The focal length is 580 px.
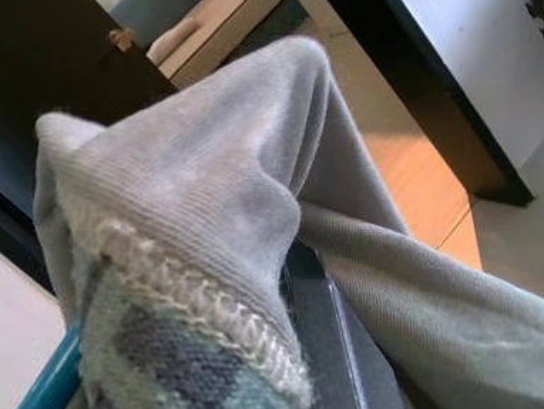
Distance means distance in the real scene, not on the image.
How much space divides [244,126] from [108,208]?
2.4 cm

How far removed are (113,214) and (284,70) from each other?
0.043 m

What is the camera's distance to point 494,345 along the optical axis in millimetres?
94

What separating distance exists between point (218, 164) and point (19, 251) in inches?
35.49

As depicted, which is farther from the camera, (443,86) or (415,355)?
(443,86)

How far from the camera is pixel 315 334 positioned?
0.074 meters

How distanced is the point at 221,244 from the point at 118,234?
1.1cm

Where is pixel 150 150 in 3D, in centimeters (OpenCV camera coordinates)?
(-1.5, -0.7, 6.7)

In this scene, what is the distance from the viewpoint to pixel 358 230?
10.4 centimetres

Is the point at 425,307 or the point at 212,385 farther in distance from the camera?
the point at 425,307

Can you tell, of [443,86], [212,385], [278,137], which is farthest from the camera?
[443,86]

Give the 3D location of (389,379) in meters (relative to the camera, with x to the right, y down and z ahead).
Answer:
(0.015, 0.022, 0.077)

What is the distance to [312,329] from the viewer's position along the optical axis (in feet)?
0.244

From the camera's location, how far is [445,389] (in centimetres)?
9.7

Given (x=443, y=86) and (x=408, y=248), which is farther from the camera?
(x=443, y=86)

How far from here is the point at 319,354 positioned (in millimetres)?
72

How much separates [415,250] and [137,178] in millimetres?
55

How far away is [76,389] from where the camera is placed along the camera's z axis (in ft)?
0.239

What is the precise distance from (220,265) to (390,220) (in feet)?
0.195

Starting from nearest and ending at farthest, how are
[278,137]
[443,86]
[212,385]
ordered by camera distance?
[212,385] < [278,137] < [443,86]

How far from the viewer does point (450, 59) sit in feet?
3.850

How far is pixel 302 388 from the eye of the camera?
64 mm

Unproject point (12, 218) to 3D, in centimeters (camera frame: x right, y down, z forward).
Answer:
(-43.0, 2.3, 91.1)
